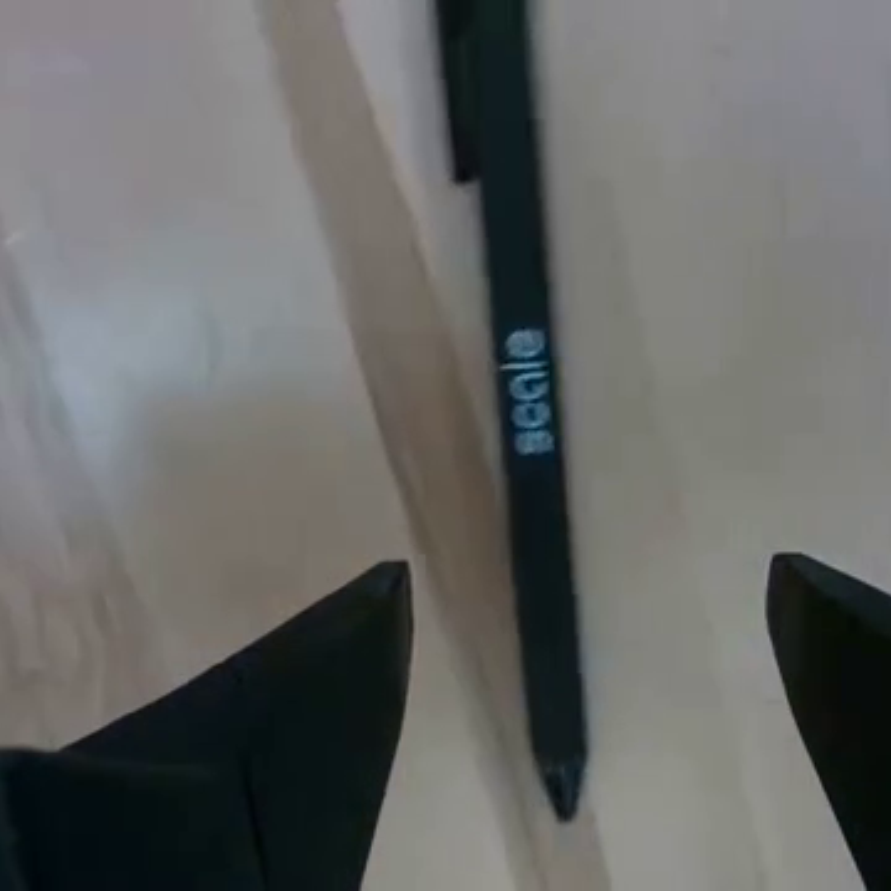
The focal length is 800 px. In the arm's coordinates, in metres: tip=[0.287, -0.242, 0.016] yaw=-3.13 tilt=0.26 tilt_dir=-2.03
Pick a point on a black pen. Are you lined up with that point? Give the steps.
Black pen: pixel (525, 407)
Where the gripper would land: (565, 563)
Gap right in the picture ≈ -0.007 m
Gap up in the picture ≈ 0.025 m
Picture right, in the arm's axes = (cos(yaw), sin(yaw)) = (cos(-3.13), sin(-3.13)) = (-1.000, -0.012)
Picture up, in the arm's axes = (-sin(yaw), cos(yaw)) = (0.012, -1.000)
Move = gap right × picture right + gap up × picture up = -0.007 × (-1.000, -0.012) + 0.025 × (0.012, -1.000) = (0.007, -0.025) m
Target = tip + move = (0.287, -0.242) + (0.007, -0.025) = (0.294, -0.267) m
Length of the move = √(0.007² + (-0.025)²) = 0.026 m
Lined up (within 0.02 m)? 0.026 ≥ 0.02, so no
